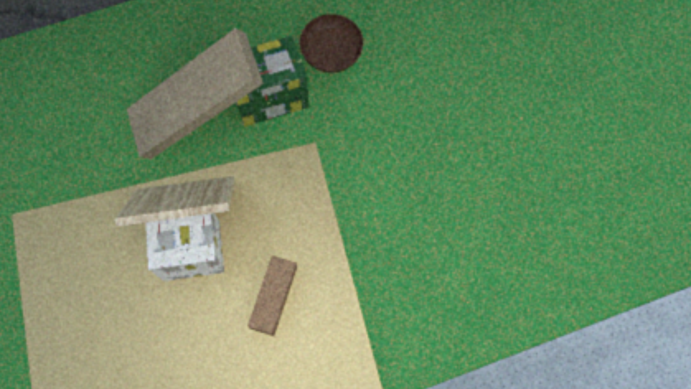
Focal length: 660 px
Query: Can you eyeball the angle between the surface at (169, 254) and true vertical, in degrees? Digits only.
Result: 90
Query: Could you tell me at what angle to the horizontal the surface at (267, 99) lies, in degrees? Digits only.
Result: 90
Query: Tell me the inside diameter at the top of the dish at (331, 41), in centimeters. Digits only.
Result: 8.5
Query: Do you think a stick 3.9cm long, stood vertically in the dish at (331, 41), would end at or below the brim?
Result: nope
